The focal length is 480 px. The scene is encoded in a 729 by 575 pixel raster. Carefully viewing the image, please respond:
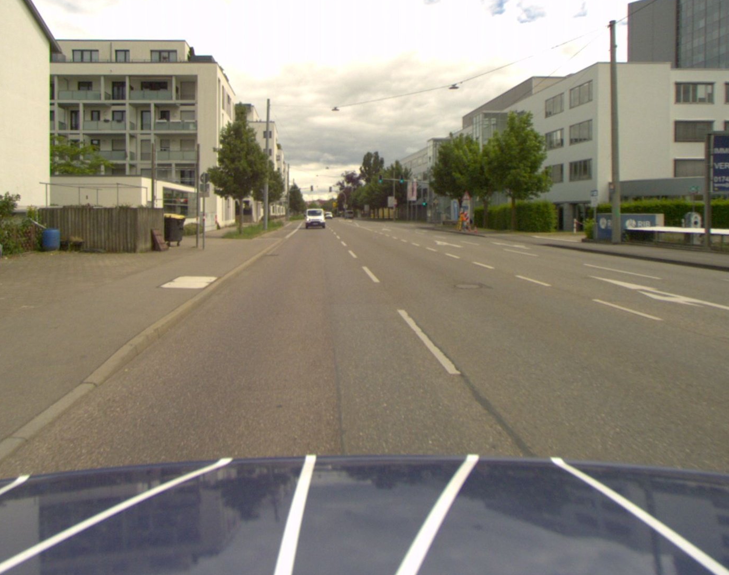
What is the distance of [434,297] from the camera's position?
30.0ft

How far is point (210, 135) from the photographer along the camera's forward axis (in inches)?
1660

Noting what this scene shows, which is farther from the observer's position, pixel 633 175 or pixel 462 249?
pixel 633 175

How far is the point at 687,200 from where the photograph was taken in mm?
35059

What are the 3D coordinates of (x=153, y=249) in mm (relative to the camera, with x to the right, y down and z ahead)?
(-7714, -1354, 16638)

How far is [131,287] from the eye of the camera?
9.29m

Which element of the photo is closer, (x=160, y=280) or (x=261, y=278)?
(x=160, y=280)

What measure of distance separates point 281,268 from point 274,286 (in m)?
3.43

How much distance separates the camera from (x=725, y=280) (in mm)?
12282

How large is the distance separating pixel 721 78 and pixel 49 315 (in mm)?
59174

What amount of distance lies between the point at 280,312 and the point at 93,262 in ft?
26.9

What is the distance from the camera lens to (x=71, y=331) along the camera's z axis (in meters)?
5.97

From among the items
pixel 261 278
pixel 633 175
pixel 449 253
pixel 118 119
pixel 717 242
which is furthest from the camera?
pixel 633 175

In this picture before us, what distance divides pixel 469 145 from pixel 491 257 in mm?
36339

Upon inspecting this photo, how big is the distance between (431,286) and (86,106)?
46.0 m

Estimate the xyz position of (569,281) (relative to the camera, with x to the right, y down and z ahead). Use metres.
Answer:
(4.37, -0.21, 11.10)

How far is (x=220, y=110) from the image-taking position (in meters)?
42.2

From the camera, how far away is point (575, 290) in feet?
32.6

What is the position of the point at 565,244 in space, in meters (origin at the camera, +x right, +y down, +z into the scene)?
(8.82, -2.07, 22.55)

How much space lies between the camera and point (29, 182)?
727 inches

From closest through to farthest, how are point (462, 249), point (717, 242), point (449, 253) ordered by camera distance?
point (449, 253), point (462, 249), point (717, 242)

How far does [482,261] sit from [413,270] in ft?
9.93

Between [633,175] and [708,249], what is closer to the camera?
[708,249]
